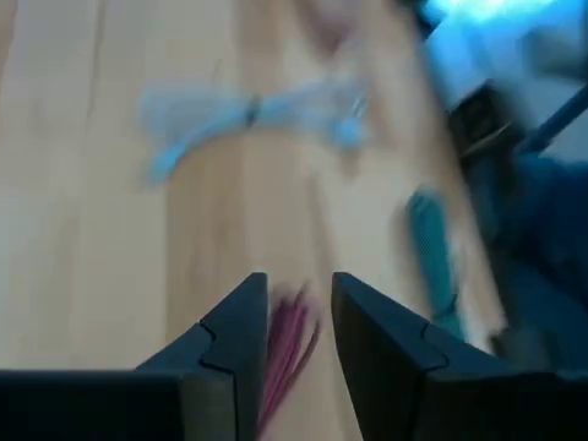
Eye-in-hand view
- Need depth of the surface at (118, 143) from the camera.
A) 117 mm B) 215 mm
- B) 215 mm
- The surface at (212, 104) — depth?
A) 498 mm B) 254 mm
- B) 254 mm
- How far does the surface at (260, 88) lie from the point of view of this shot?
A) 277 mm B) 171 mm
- A) 277 mm
